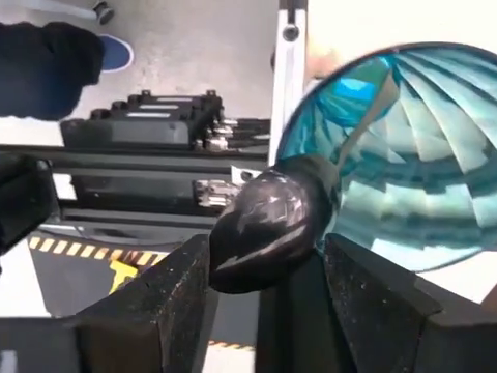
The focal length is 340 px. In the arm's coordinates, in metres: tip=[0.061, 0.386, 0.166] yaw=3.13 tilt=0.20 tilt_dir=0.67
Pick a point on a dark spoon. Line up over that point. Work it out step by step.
Dark spoon: at (249, 250)
Going straight down, the gripper lands at: (270, 246)
Error right in the image ≈ -0.006 m
Error up in the image ≈ 0.004 m
Image right, in the arm's axes = (cos(yaw), sin(yaw)) = (cos(3.13), sin(3.13)) = (-1.000, 0.012)
Image up, in the arm's axes = (-sin(yaw), cos(yaw)) = (-0.012, -1.000)
Move = error right × image right + error up × image up = -0.006 × (-1.000, 0.012) + 0.004 × (-0.012, -1.000) = (0.006, -0.004) m
New position = tip + move = (0.061, 0.386) + (0.006, -0.004) = (0.067, 0.382) m
Distance to move = √(0.006² + (-0.004)²) = 0.007 m
Lined up to begin with (within 0.02 m)? 0.007 < 0.02, so yes
